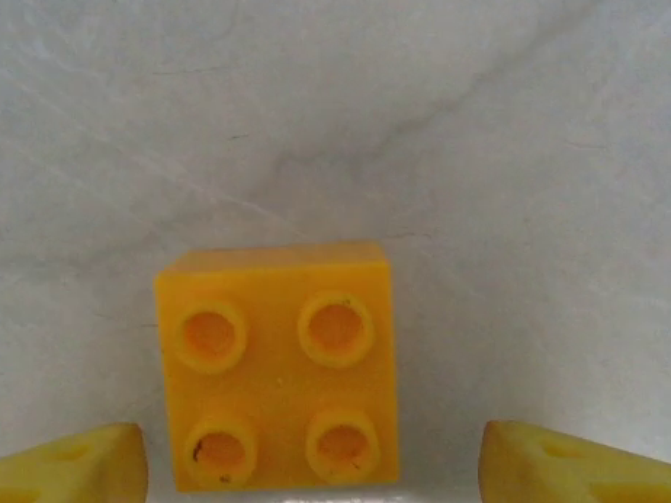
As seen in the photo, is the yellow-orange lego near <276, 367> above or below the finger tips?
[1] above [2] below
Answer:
[1] above
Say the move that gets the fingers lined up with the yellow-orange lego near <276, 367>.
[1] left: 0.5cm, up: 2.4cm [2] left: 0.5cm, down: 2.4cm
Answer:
[1] left: 0.5cm, up: 2.4cm
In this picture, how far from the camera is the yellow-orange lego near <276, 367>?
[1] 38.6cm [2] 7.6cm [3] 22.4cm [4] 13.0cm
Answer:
[2] 7.6cm
